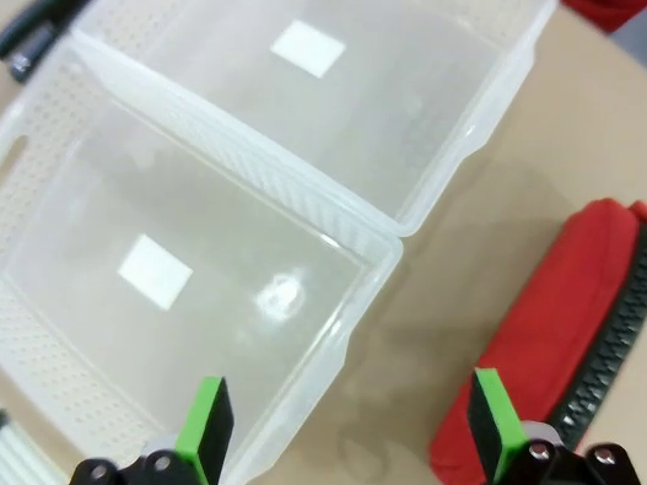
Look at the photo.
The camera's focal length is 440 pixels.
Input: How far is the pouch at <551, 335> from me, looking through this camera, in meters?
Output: 0.219
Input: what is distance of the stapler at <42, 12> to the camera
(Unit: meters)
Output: 0.323
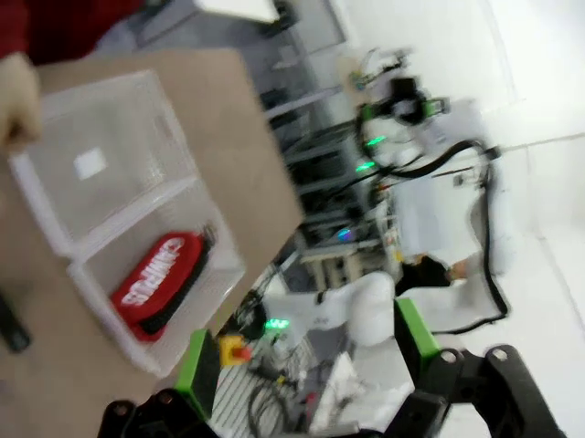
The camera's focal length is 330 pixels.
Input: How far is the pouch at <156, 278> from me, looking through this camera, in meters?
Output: 0.486
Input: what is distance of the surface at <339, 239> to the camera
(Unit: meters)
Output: 2.967
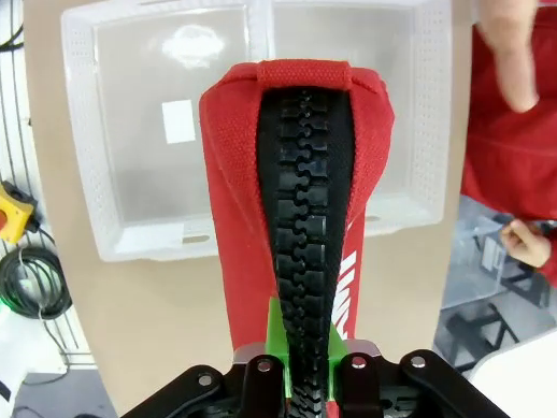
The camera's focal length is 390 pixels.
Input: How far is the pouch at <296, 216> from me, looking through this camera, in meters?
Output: 0.100
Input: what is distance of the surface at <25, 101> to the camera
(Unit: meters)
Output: 0.531
